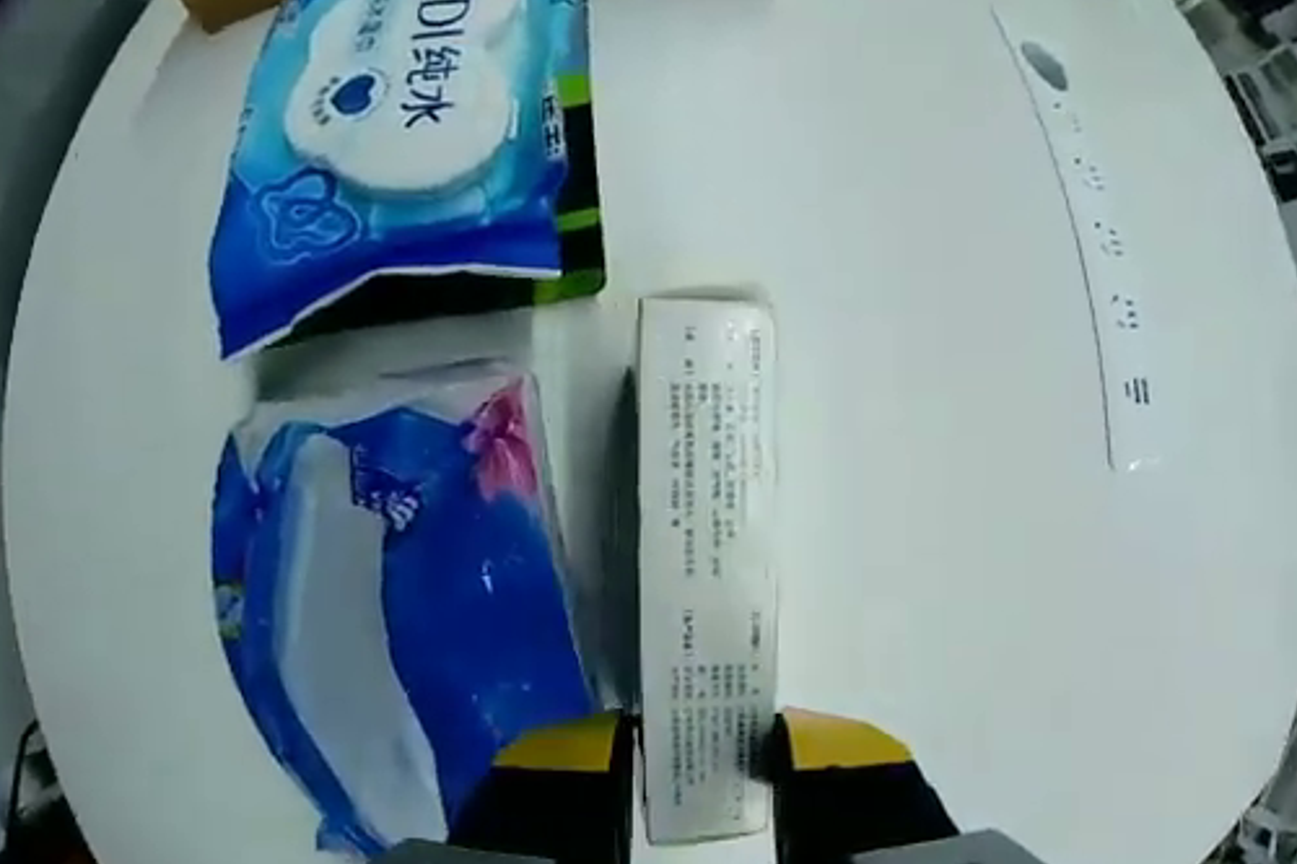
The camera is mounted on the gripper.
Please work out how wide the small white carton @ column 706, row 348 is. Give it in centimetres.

2.5 centimetres

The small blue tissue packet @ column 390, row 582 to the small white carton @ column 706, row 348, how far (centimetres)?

7.8 centimetres

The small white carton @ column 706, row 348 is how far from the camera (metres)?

0.100 metres

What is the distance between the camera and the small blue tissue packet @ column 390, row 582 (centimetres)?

9.6 centimetres

